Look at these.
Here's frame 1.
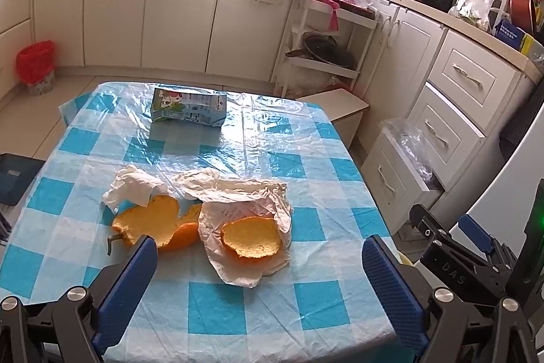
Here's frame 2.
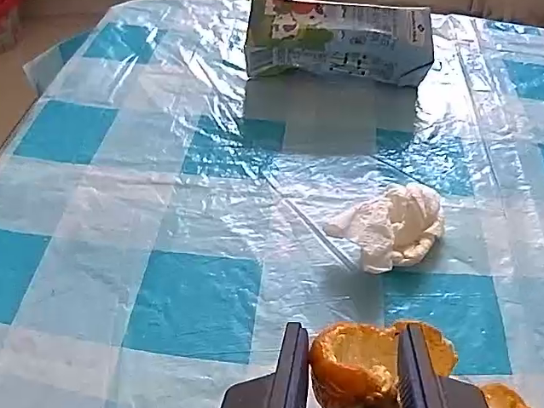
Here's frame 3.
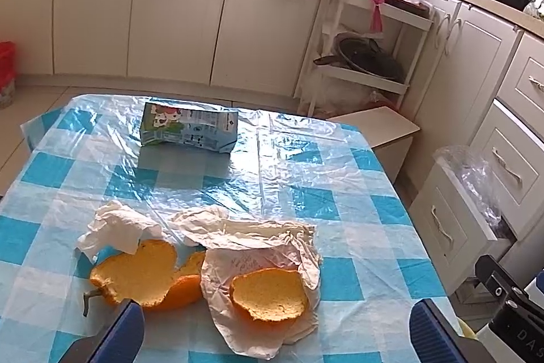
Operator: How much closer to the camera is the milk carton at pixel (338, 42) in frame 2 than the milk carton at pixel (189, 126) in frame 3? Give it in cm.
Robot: 8.6 centimeters
